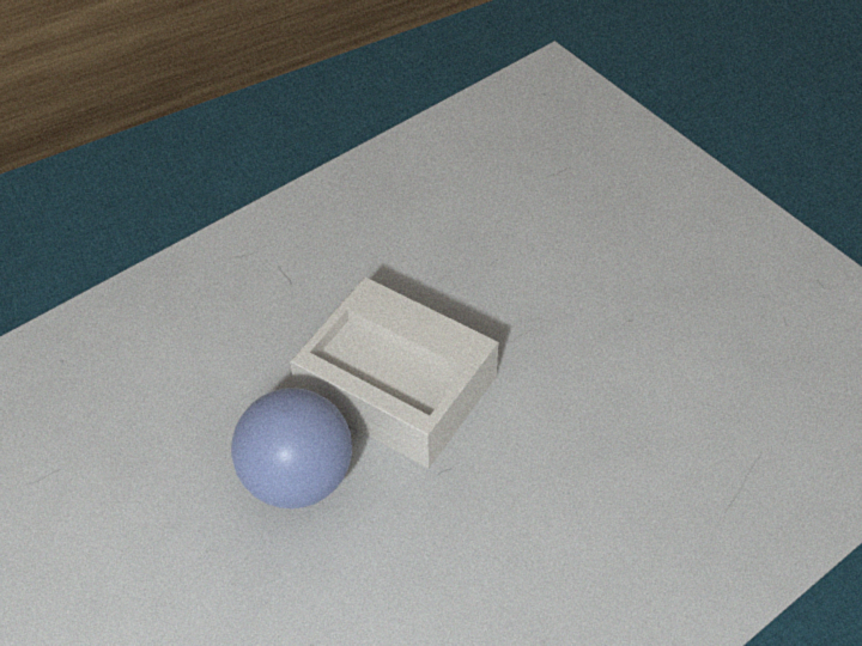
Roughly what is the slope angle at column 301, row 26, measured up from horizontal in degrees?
90°
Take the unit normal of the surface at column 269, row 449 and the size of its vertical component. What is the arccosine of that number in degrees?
36°
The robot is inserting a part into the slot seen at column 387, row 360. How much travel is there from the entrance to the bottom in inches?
0.4in
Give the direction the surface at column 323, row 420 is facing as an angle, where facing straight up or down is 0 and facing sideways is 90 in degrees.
37°
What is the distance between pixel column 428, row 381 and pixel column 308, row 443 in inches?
3.3in
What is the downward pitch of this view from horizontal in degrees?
52°
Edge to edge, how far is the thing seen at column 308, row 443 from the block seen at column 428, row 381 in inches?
0.4in
